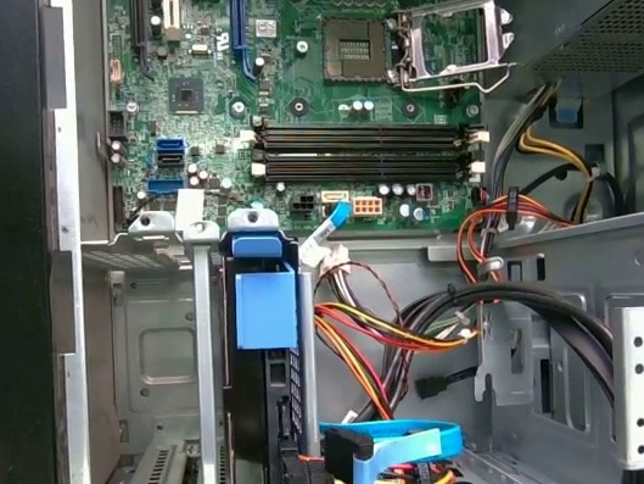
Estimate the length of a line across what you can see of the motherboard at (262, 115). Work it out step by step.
Physical span ~ 24.1 cm
Edge pixels: (108, 115), (479, 115)
Apparent span = 479 - 108 = 371 px
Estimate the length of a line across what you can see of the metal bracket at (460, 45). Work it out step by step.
Physical span ~ 6.8 cm
Edge pixels: (399, 45), (509, 45)
Apparent span = 509 - 399 = 110 px
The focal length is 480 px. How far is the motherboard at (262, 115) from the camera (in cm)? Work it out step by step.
Distance = focal length * physical span / apparent span = 480 * 24.1 / 371 = 31.2 cm
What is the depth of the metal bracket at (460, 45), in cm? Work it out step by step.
Distance = focal length * physical span / apparent span = 480 * 6.8 / 110 = 29.7 cm
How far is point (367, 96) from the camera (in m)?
0.316
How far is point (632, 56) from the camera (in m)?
0.285
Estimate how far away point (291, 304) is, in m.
0.169
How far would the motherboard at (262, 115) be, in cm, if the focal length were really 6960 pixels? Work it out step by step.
Distance = focal length * physical span / apparent span = 6960 * 24.1 / 371 = 452.1 cm
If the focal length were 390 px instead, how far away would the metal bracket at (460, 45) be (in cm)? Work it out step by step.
Distance = focal length * physical span / apparent span = 390 * 6.8 / 110 = 24.1 cm
